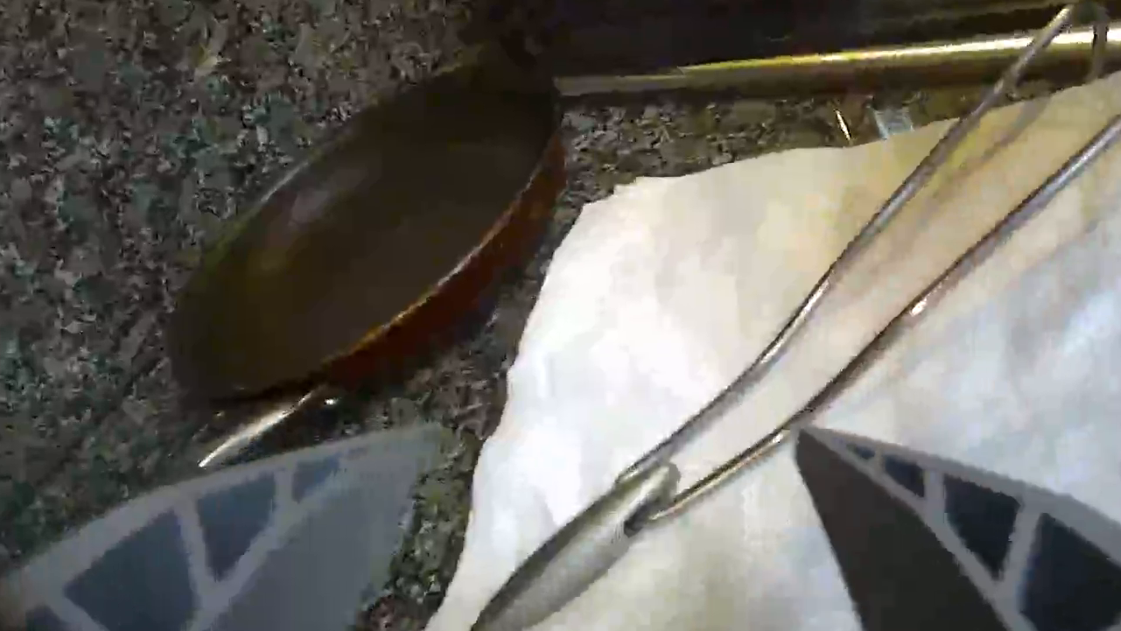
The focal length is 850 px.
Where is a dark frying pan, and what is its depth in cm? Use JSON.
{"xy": [378, 243], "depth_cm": 40.6}
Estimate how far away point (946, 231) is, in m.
0.193
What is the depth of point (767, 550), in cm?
16.1
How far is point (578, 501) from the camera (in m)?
0.193
